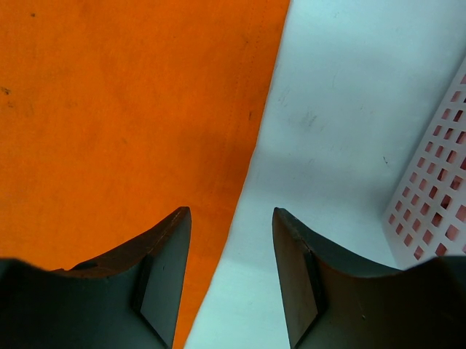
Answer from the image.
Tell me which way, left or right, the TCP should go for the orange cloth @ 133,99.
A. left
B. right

A.

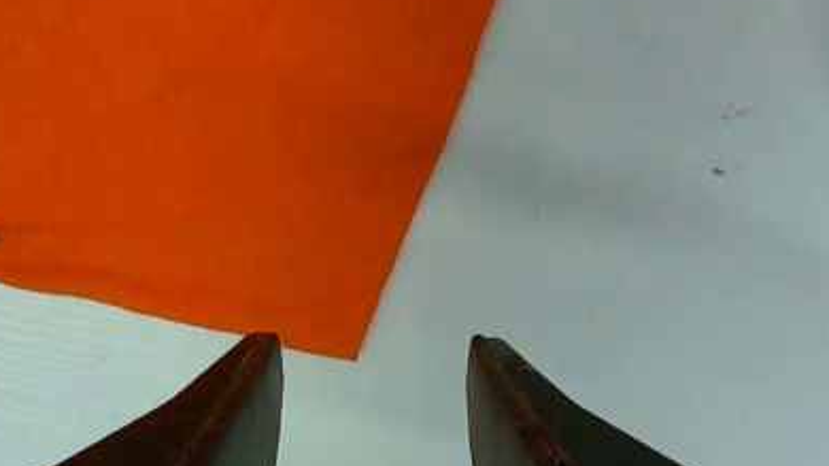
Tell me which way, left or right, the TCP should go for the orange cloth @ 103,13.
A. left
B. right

A.

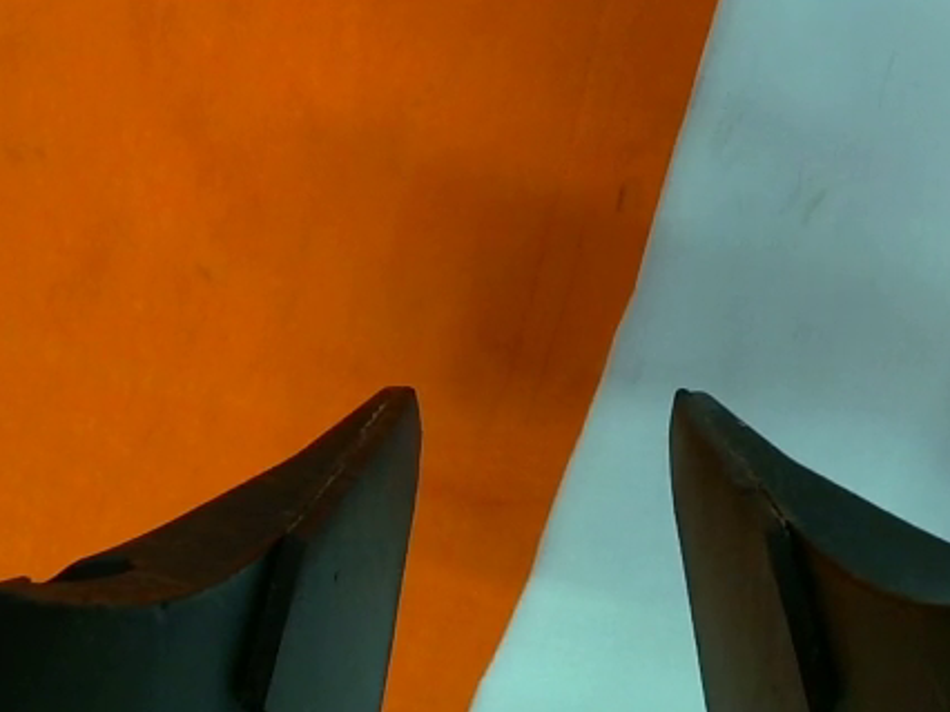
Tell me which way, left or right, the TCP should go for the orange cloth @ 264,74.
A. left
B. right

A.

